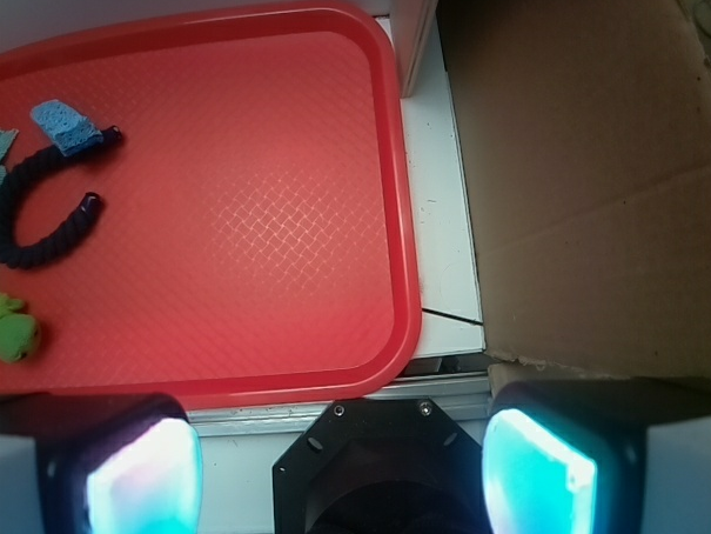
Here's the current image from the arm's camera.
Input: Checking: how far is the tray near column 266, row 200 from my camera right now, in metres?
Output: Roughly 0.288 metres.
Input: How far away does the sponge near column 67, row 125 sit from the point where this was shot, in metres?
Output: Depth: 0.245 metres.
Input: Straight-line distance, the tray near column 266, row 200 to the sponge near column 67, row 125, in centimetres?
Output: Best guess: 14.6 centimetres.
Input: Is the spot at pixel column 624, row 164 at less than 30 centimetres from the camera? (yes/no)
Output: Yes.
